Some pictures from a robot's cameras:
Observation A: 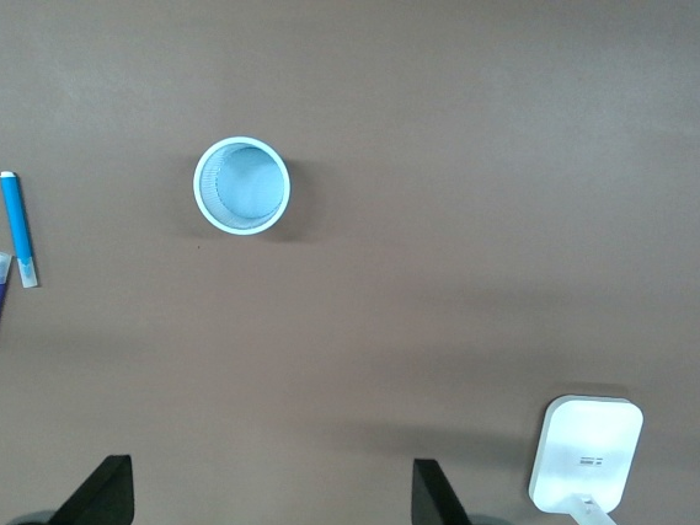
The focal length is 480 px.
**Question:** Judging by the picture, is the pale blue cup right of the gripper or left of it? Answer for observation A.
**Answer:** Left.

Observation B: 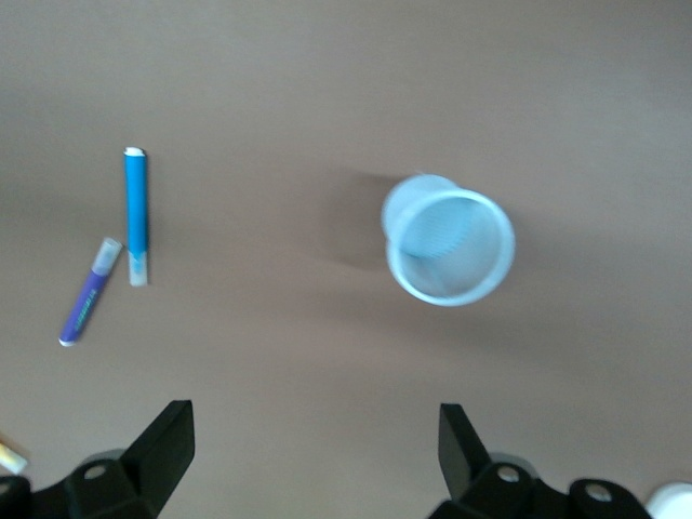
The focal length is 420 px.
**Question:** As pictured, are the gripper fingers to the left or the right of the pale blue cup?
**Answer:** Left.

